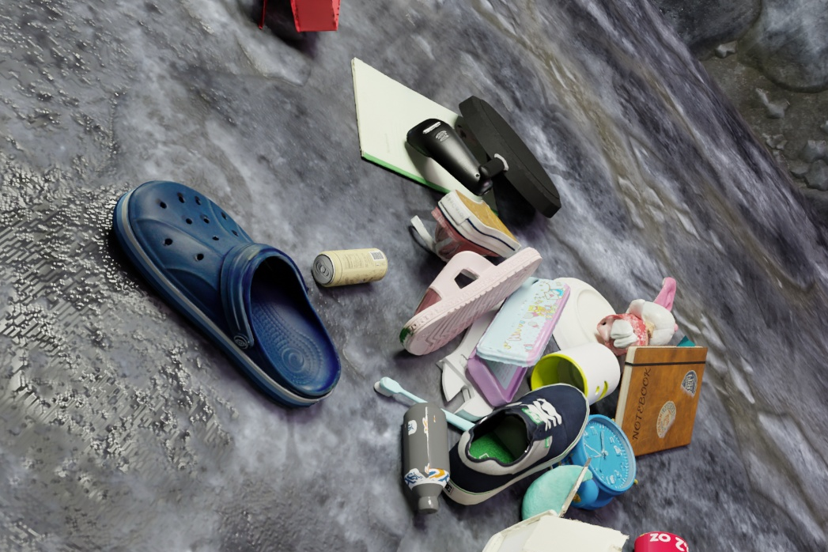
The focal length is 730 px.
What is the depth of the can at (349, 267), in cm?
79.7
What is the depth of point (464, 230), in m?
0.901
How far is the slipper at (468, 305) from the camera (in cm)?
86.6
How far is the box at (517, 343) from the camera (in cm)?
91.6
